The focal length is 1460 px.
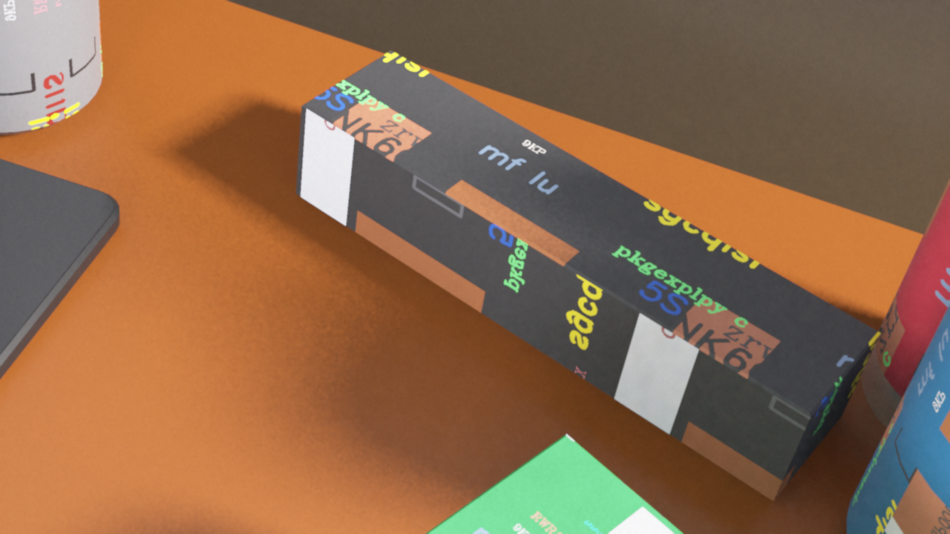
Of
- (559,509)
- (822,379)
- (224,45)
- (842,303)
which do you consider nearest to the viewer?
(559,509)

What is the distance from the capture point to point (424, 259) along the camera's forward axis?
0.489m

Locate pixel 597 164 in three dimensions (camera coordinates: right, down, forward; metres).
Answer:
(0.046, -0.039, 0.551)

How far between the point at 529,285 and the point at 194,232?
11.9 cm

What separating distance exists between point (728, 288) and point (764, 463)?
2.13 inches

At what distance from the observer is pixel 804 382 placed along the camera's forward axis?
42.5cm

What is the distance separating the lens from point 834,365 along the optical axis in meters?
0.432

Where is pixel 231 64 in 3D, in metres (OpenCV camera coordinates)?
(-0.094, -0.079, 0.566)

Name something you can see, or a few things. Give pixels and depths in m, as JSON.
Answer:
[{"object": "box", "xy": [585, 269], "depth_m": 0.448}]

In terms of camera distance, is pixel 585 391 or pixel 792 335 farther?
pixel 585 391

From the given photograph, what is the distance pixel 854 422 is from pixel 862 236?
9.5 centimetres

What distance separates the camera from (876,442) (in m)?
0.467

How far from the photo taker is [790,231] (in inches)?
21.16

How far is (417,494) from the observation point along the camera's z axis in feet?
1.405

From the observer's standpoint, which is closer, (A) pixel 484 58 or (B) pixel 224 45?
(B) pixel 224 45

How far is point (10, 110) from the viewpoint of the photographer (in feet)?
1.656

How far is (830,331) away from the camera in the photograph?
1.451ft

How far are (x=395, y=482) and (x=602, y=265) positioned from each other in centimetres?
9.1
